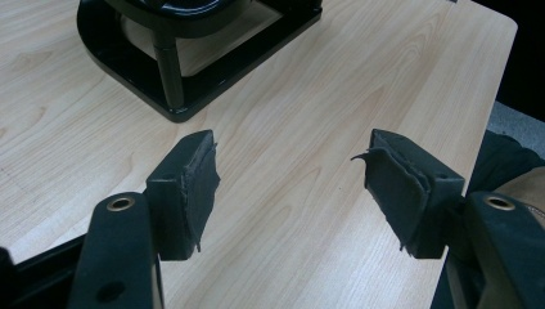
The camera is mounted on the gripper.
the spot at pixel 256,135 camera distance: 26 centimetres
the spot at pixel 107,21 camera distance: 30 centimetres
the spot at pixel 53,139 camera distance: 23 centimetres
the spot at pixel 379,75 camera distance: 34 centimetres
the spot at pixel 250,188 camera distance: 23 centimetres
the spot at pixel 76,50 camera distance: 29 centimetres
